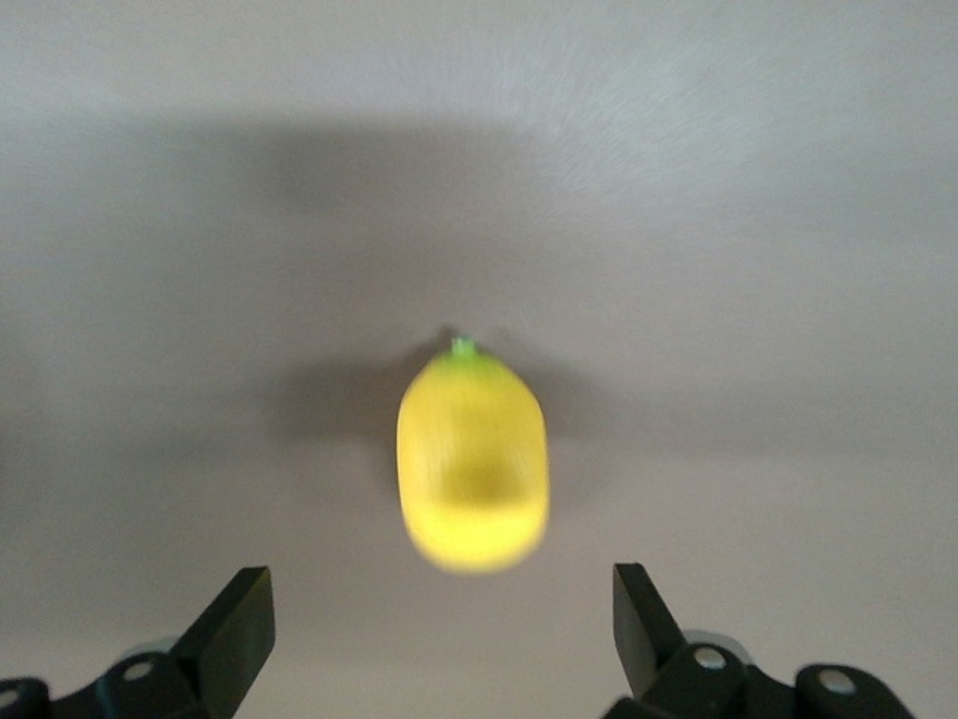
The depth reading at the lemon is 7.9 in.
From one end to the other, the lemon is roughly 3.6 in.
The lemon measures 2.2 in across.
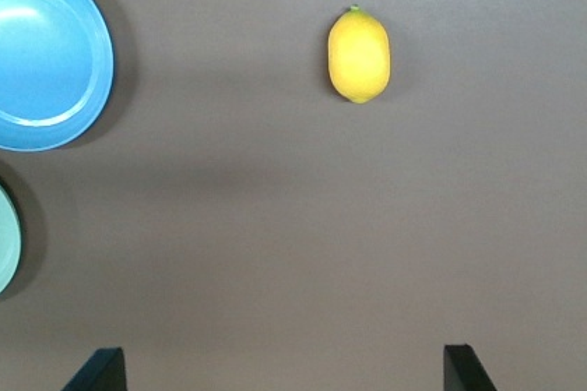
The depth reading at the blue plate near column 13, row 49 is 21.6 in.
